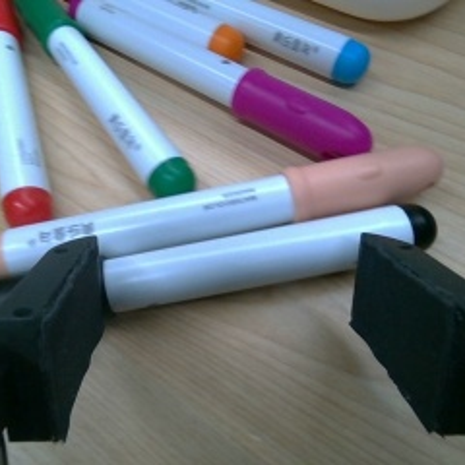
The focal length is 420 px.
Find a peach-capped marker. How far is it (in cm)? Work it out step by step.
Pixel: (340, 186)
Endpoints: (205, 189), (214, 237)
Apparent span = √((214 - 205)² + (237 - 189)²) = 49 px
Actual span ≈ 1.4 cm
Depth = focal length × actual span / apparent span = 420 × 1.4 / 49 = 12.0 cm
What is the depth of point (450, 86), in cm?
15.5
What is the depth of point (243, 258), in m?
0.109
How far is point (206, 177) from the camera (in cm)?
14.0
